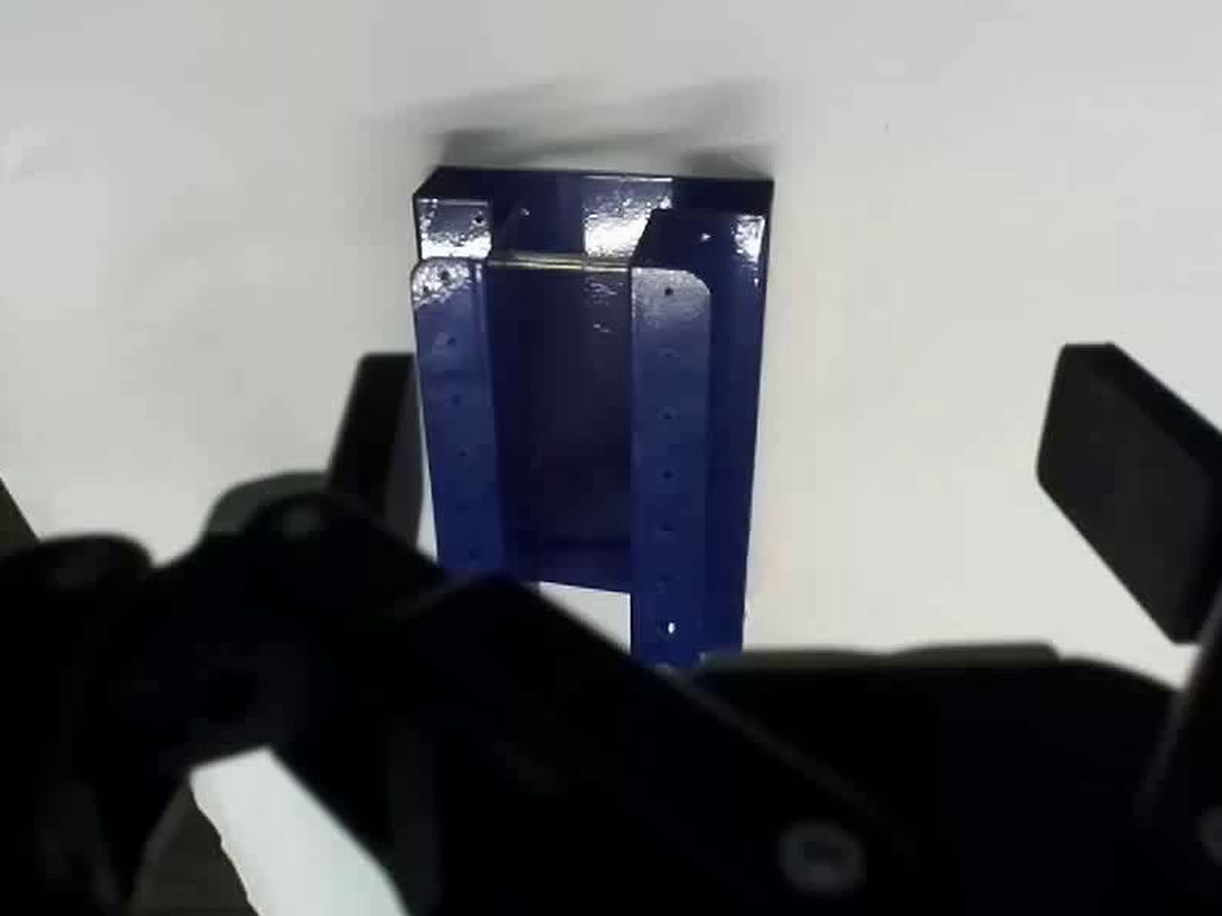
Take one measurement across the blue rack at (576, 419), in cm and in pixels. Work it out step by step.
Physical span ≈ 16.1 cm
Edges: (577, 587), (594, 169)
Span in pixels = √((594 − 577)² + (587 − 169)²) = 418 px
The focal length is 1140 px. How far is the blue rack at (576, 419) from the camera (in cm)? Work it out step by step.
Depth = focal length × physical span ÷ span in pixels = 1140 × 16.1 ÷ 418 = 43.9 cm
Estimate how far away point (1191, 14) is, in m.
0.357
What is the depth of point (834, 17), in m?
0.379
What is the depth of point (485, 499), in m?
0.414
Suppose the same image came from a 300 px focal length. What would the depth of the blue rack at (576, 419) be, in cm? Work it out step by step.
Depth = focal length × physical span ÷ span in pixels = 300 × 16.1 ÷ 418 = 11.6 cm
